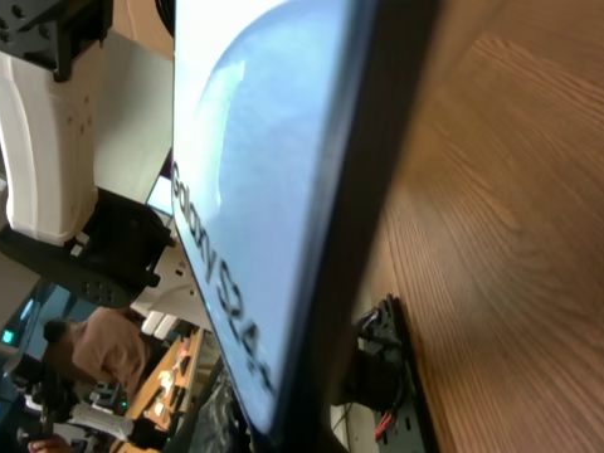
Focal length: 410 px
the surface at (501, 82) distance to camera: 682 mm
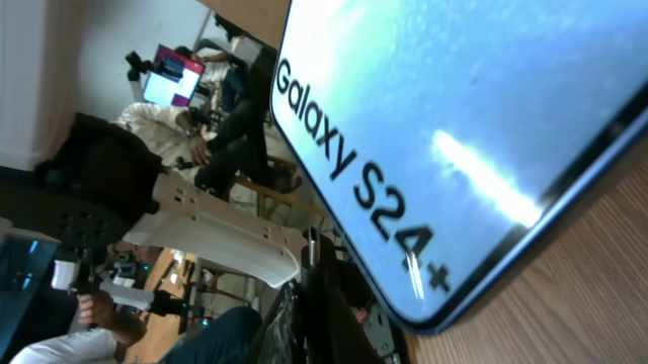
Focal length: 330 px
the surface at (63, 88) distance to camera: 213 mm
